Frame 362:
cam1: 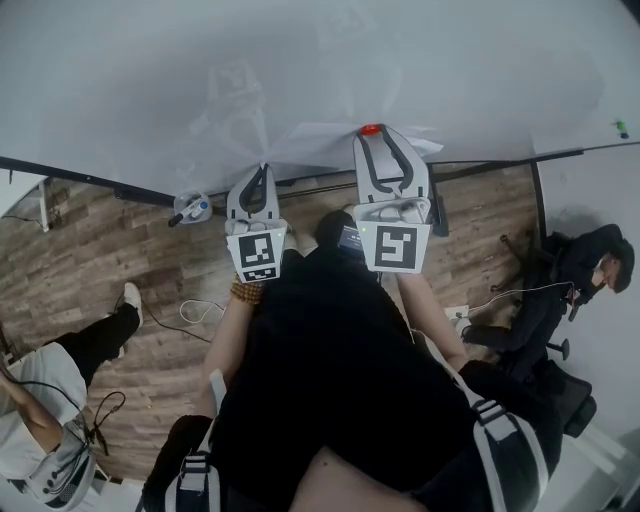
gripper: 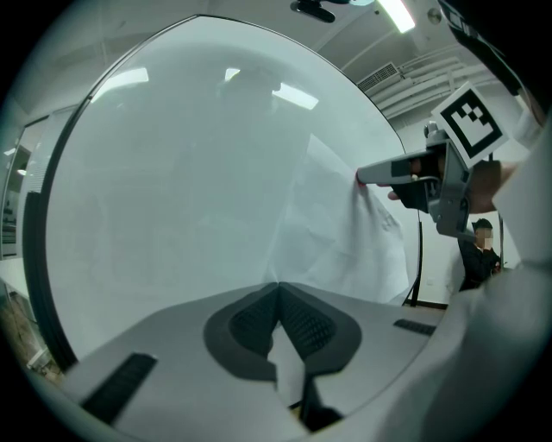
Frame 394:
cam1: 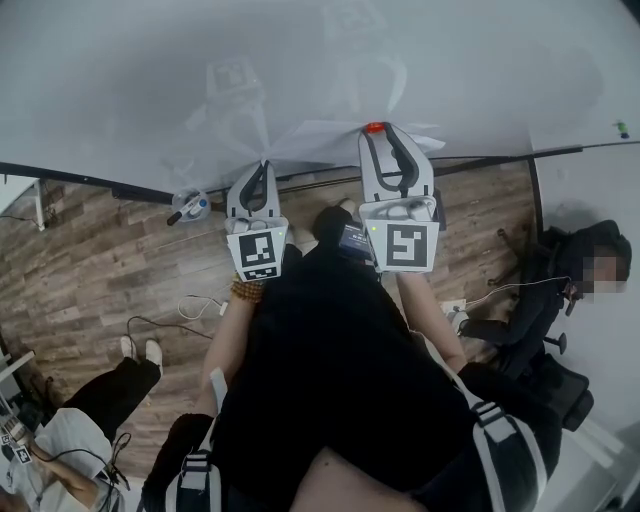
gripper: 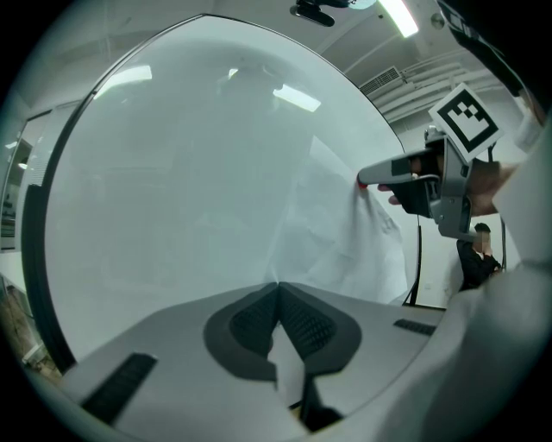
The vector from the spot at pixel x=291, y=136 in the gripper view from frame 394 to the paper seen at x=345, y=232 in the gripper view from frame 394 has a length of 0.135 metres.
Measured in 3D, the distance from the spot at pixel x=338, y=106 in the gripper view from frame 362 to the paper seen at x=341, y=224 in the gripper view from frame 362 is 0.260 metres.
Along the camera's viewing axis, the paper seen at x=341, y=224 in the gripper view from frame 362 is 0.149 metres out.
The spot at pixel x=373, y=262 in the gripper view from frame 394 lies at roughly 0.172 metres from the camera.
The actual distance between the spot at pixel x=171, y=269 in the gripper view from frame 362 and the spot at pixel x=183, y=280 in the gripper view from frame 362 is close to 0.011 metres.
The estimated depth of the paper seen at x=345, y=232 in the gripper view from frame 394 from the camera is 0.156 metres.
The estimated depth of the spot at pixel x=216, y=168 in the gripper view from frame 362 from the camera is 0.096 metres.
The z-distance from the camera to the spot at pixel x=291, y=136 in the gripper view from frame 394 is 0.134 metres.
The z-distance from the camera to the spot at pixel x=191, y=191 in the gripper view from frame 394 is 0.085 metres.
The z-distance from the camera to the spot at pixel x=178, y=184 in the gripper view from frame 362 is 0.082 metres.
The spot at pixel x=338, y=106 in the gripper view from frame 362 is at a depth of 0.208 metres.
